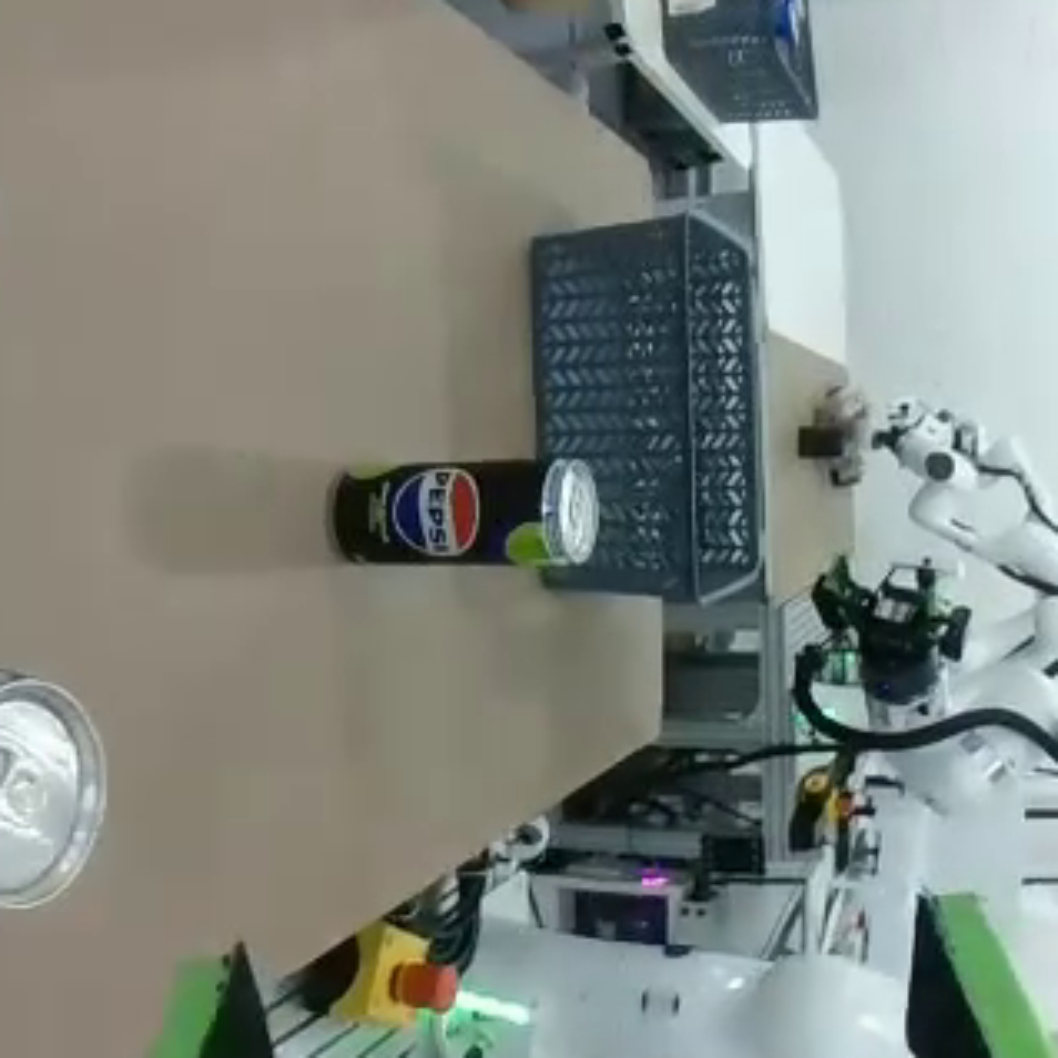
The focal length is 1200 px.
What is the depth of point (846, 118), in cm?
418.0
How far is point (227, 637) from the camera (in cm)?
57.5
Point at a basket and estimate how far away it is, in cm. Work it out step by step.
Pixel: (643, 304)
Edges: (642, 226), (654, 595)
Size in the image = √((654 − 642)² + (595 − 226)²) = 369 px
Real size ≈ 27.7 cm
Depth = focal length × real size / size in the image = 1200 × 27.7 / 369 = 90.1 cm
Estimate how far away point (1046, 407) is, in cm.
393.9
